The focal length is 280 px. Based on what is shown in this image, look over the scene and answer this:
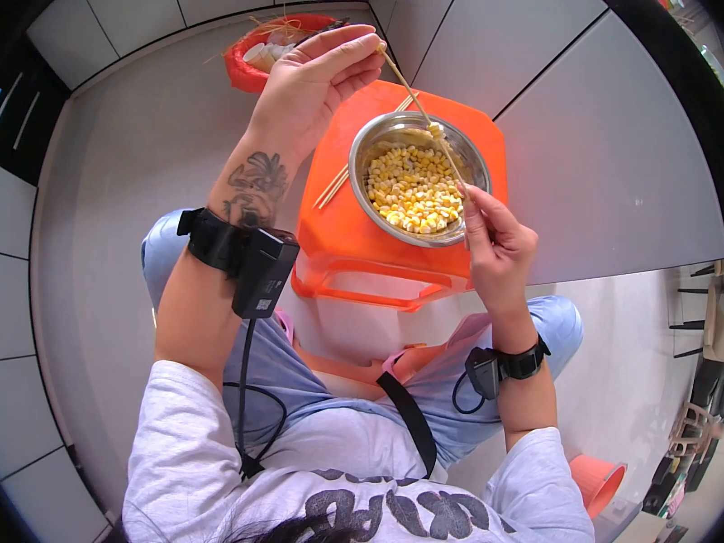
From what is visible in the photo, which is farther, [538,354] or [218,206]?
[538,354]

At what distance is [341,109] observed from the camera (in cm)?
34.9

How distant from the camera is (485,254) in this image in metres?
0.230

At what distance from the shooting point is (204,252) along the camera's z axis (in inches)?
7.18

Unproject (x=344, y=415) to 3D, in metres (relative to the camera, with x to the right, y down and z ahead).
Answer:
(-0.027, 0.207, 0.360)

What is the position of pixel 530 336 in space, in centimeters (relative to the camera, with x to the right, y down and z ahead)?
(18.2, 7.0, 25.6)

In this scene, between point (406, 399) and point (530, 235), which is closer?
point (530, 235)

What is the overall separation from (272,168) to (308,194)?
14.7 cm

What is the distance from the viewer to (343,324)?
30.94 inches

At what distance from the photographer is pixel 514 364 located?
10.55 inches

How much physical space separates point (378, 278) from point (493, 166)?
1.608 ft

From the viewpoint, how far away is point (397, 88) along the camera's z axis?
36.9cm

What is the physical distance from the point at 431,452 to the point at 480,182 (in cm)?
37.9

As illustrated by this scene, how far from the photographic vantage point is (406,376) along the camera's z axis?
60.0 cm

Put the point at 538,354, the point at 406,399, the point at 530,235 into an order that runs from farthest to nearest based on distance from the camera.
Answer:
the point at 406,399 > the point at 538,354 > the point at 530,235

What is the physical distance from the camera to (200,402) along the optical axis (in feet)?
0.574

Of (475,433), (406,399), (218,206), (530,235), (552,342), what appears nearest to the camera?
(218,206)

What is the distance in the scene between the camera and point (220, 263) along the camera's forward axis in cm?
19.2

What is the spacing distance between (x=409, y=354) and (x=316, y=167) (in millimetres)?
497

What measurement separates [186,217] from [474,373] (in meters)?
0.318

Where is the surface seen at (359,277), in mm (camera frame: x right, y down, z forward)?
(-6, 18, 796)

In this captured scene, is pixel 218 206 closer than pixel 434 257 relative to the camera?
Yes

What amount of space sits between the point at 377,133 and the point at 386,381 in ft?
1.392
